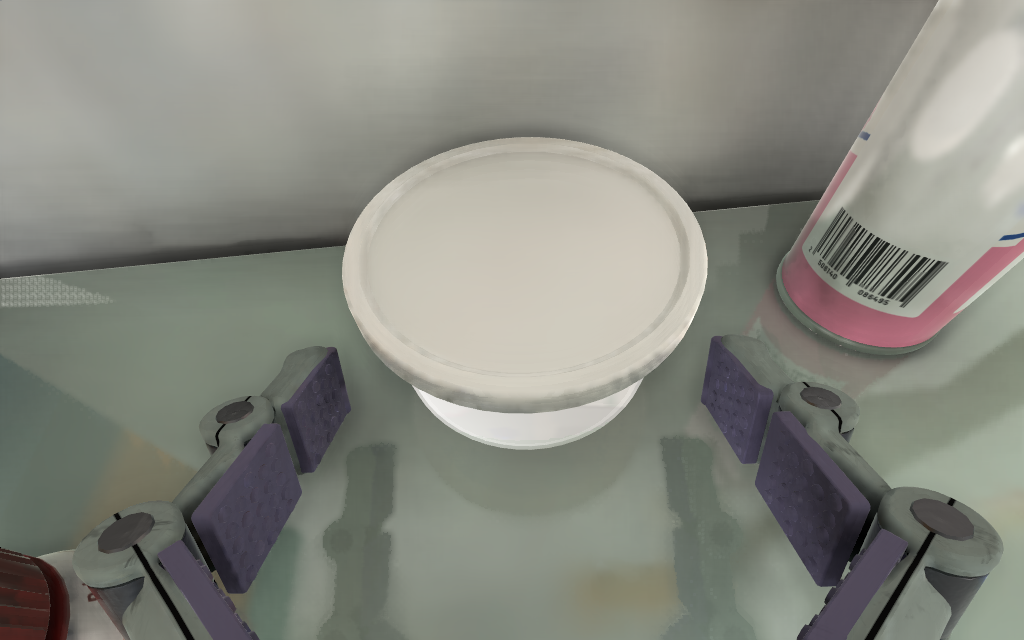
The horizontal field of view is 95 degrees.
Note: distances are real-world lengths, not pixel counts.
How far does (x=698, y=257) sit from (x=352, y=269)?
0.096m

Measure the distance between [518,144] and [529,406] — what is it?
0.326 feet

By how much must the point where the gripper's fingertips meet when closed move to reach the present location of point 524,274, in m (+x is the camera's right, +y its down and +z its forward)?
(0.000, -0.028, -0.010)

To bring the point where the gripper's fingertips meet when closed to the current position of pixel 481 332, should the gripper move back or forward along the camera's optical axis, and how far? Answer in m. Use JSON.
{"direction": "back", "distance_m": 0.021}

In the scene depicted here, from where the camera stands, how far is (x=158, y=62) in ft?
0.513

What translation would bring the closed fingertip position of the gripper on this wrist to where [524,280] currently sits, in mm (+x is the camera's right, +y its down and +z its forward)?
(0, -26, -11)

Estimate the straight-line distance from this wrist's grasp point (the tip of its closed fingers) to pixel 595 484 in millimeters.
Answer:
42

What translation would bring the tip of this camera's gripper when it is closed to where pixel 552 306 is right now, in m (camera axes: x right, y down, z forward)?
(0.007, -0.019, -0.017)

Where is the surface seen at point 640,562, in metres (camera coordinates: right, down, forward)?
(0.036, 0.067, 0.130)

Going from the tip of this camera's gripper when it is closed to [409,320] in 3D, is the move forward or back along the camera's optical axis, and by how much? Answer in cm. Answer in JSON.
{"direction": "back", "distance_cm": 1.8}

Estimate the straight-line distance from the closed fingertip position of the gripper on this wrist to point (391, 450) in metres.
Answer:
0.052

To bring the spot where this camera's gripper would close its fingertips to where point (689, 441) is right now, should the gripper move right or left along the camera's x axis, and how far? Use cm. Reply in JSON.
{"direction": "right", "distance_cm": 5.4}

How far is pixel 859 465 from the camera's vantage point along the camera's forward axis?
0.087 meters

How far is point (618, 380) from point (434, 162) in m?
0.099

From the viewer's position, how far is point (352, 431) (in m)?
0.157

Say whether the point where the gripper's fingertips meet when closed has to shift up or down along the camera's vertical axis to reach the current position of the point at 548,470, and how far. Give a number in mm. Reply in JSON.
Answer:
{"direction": "down", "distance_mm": 32}

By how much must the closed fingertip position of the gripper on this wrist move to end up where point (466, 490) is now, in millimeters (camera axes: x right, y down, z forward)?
(-17, 37, 5)

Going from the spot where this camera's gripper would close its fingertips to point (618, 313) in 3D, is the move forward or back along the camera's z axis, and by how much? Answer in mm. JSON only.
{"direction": "back", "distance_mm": 19}

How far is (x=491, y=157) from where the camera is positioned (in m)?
0.164

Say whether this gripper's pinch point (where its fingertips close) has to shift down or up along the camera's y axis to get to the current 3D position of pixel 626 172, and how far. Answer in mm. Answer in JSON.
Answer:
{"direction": "up", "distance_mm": 64}
